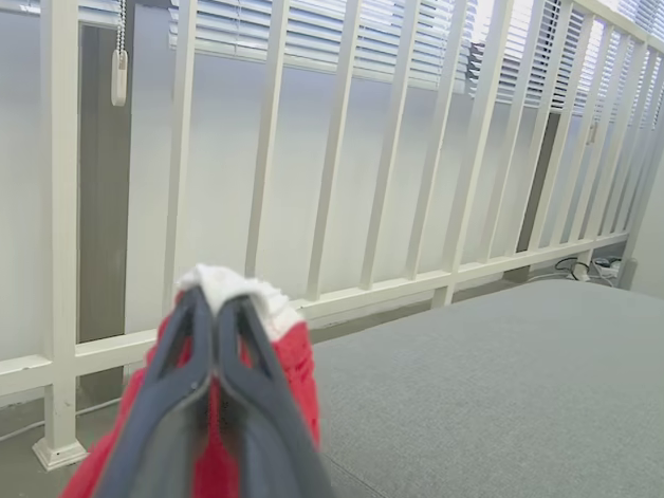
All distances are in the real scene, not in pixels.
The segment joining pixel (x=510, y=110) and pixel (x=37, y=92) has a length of 1304 mm.
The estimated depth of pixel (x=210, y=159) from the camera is 1056 mm.
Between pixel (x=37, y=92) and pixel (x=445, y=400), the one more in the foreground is pixel (x=445, y=400).
